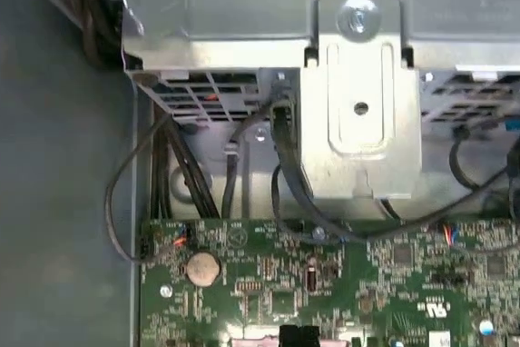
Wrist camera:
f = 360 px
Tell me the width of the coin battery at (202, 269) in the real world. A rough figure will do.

Somewhere near 2cm.

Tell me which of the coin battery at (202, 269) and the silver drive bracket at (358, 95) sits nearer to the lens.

That would be the silver drive bracket.

